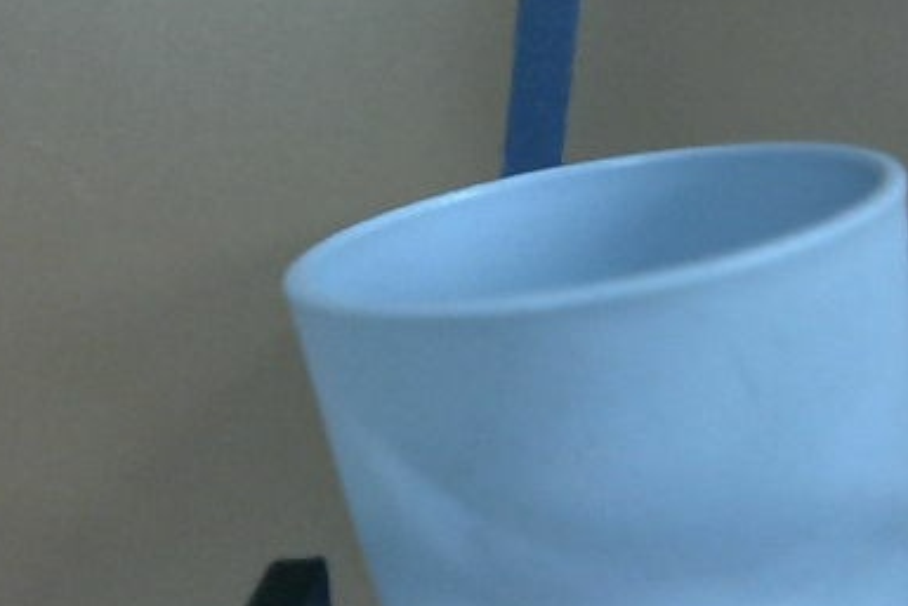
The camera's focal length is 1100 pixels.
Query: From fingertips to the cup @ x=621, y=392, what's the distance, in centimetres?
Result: 4.0 centimetres
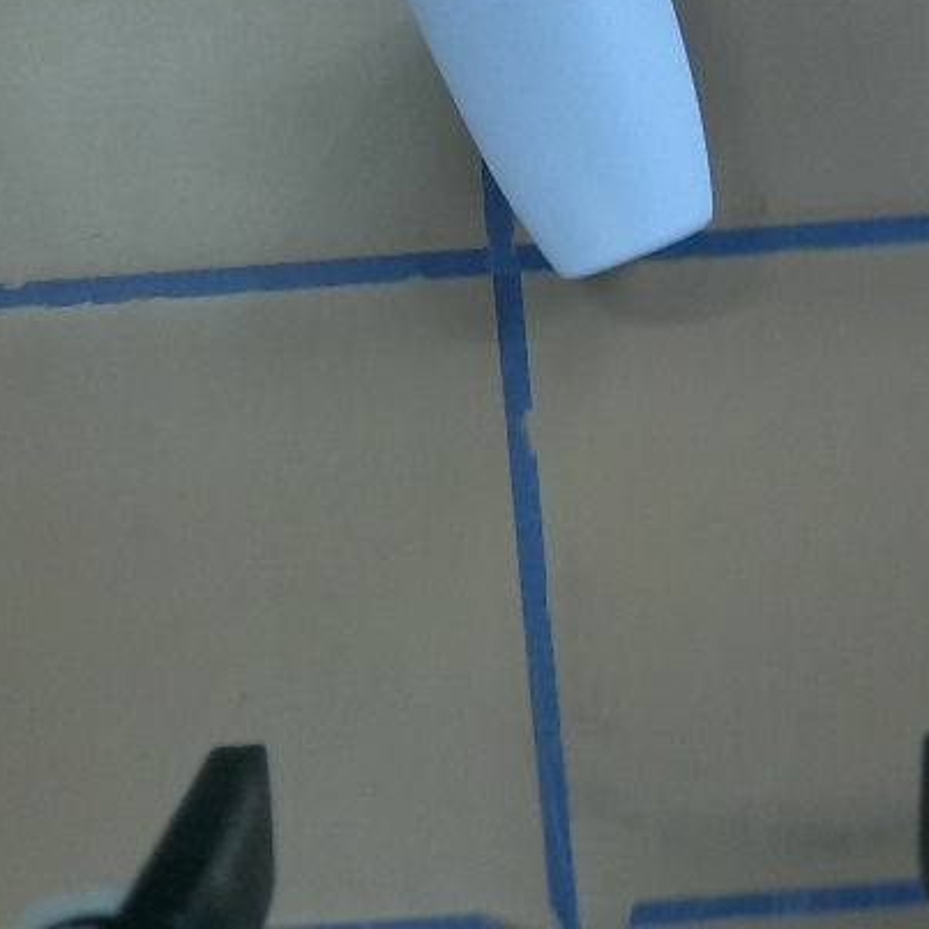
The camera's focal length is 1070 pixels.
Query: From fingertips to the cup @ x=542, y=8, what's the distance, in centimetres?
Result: 22.1 centimetres
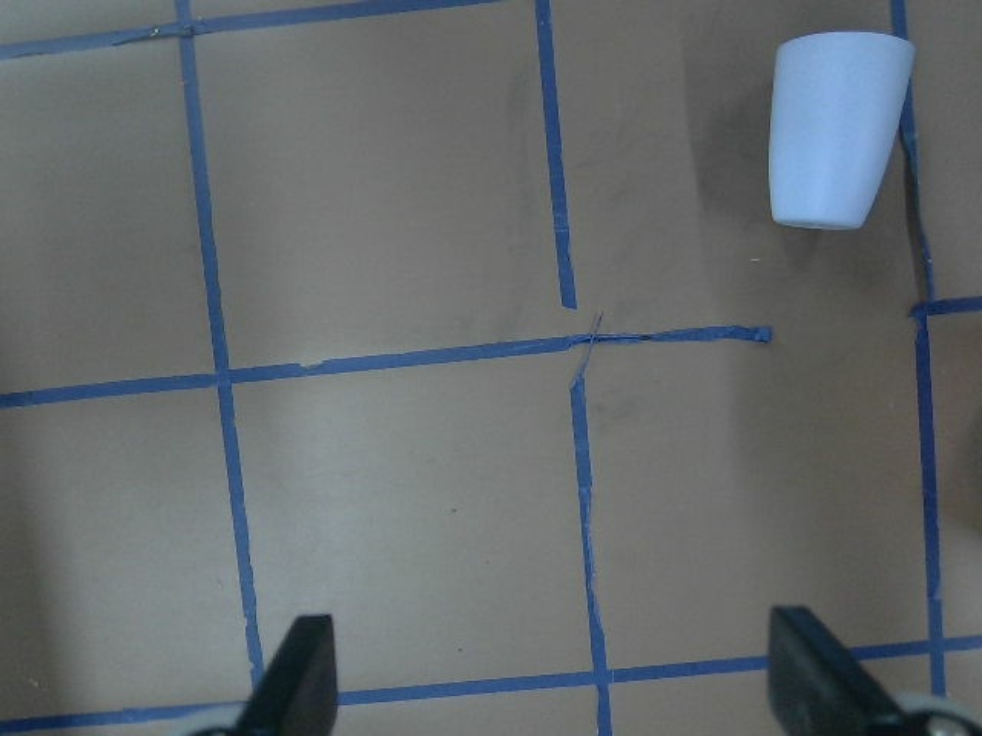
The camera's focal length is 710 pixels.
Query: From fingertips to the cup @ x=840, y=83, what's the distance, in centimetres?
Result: 39.1 centimetres
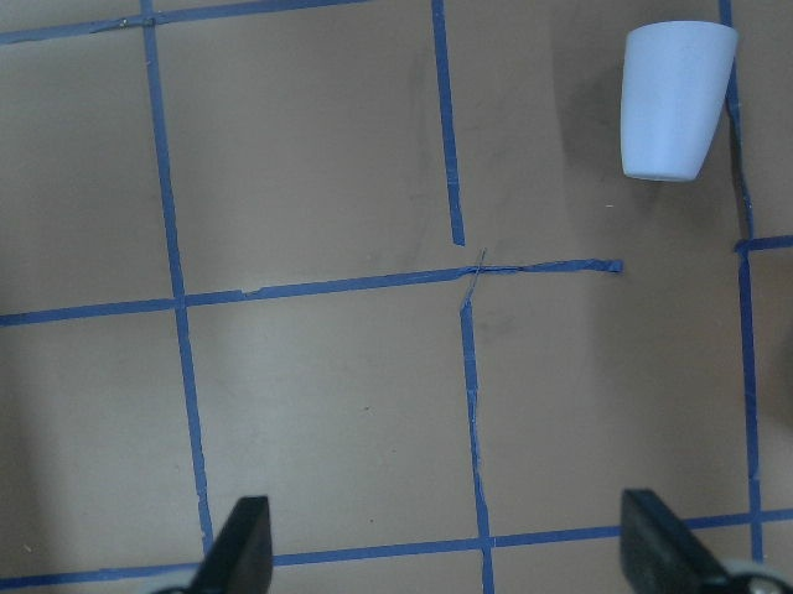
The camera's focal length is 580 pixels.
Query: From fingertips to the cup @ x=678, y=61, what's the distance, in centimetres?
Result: 39.4 centimetres
